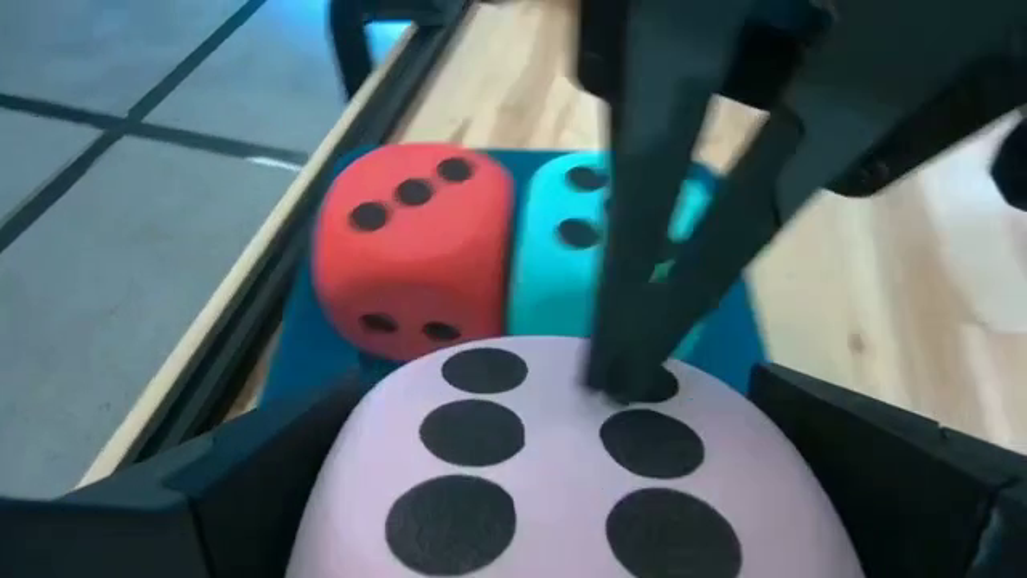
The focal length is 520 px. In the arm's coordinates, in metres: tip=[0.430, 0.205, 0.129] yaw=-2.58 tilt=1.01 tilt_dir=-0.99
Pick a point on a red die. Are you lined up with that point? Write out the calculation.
Red die: pixel (409, 241)
Spot straight below the gripper: (565, 384)
Gap right in the image: about -0.054 m
Gap up in the image: about 0.088 m
Image right, in the arm's axes = (cos(yaw), sin(yaw)) = (cos(-2.58), sin(-2.58)) = (-0.846, -0.533)
Image up, in the arm's axes = (-sin(yaw), cos(yaw)) = (0.533, -0.846)
Move = gap right * image right + gap up * image up = -0.054 * (-0.846, -0.533) + 0.088 * (0.533, -0.846) = (0.093, -0.046) m
Target = tip + move = (0.430, 0.205) + (0.093, -0.046) = (0.523, 0.159) m
Length of the move = sqrt(0.093^2 + (-0.046)^2) = 0.104 m
Lined up (within 0.02 m)? 0.104 >= 0.02, so no
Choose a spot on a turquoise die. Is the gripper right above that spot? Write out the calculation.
Turquoise die: pixel (565, 241)
Spot straight below the gripper: (565, 384)
Gap right in the image: about 0.007 m
Gap up in the image: about 0.089 m
Image right, in the arm's axes = (cos(yaw), sin(yaw)) = (cos(-2.58), sin(-2.58)) = (-0.846, -0.533)
Image up, in the arm's axes = (-sin(yaw), cos(yaw)) = (0.533, -0.846)
Move = gap right * image right + gap up * image up = 0.007 * (-0.846, -0.533) + 0.089 * (0.533, -0.846) = (0.042, -0.079) m
Target = tip + move = (0.430, 0.205) + (0.042, -0.079) = (0.472, 0.126) m
Length of the move = sqrt(0.042^2 + (-0.079)^2) = 0.089 m
Lined up (within 0.02 m)? 0.089 >= 0.02, so no
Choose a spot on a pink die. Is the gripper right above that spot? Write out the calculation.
Pink die: pixel (562, 466)
Spot straight below the gripper: (565, 384)
Gap right in the image: about -0.003 m
Gap up in the image: about -0.025 m
Image right, in the arm's axes = (cos(yaw), sin(yaw)) = (cos(-2.58), sin(-2.58)) = (-0.846, -0.533)
Image up, in the arm's axes = (-sin(yaw), cos(yaw)) = (0.533, -0.846)
Move = gap right * image right + gap up * image up = -0.003 * (-0.846, -0.533) + (-0.025) * (0.533, -0.846) = (-0.011, 0.023) m
Target = tip + move = (0.430, 0.205) + (-0.011, 0.023) = (0.419, 0.228) m
Length of the move = sqrt((-0.011)^2 + 0.023^2) = 0.025 m
Lined up (within 0.02 m)? 0.025 >= 0.02, so no
